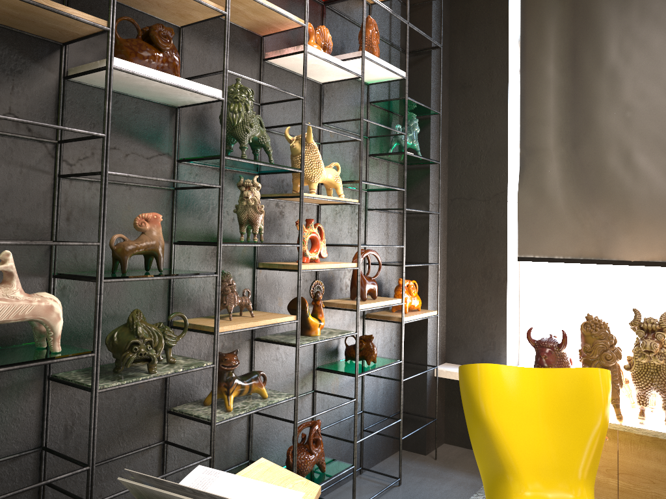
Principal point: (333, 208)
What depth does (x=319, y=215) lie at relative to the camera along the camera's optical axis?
10.3 feet

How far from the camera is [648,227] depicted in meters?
3.39

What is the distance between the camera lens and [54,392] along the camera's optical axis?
1922mm

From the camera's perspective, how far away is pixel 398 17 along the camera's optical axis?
11.1ft

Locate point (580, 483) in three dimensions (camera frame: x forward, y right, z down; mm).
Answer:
(2332, 1003, 1120)

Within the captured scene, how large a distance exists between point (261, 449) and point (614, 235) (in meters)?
2.40

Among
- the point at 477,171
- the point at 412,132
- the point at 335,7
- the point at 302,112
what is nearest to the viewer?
the point at 302,112

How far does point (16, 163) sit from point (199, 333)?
1.02 m

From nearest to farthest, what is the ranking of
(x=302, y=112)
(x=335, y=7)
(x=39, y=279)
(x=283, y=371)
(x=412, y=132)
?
(x=39, y=279)
(x=302, y=112)
(x=283, y=371)
(x=335, y=7)
(x=412, y=132)

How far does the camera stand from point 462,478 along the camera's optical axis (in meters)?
3.46

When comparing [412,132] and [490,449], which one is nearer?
[490,449]

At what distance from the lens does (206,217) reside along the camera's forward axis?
97.9 inches

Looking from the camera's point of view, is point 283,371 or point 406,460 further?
point 406,460

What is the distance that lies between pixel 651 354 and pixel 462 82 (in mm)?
2191

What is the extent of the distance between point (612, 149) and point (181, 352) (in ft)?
9.12

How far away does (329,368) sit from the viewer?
3106 millimetres

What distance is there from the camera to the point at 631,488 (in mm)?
2847

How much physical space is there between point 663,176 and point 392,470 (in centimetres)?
240

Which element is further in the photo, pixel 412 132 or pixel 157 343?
pixel 412 132

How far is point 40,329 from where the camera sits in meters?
1.75

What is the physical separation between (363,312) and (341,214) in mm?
648

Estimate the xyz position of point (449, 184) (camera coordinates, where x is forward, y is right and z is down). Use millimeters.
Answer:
(4142, 841, -166)

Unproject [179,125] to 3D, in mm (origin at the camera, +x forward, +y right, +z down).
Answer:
(2361, -631, -340)
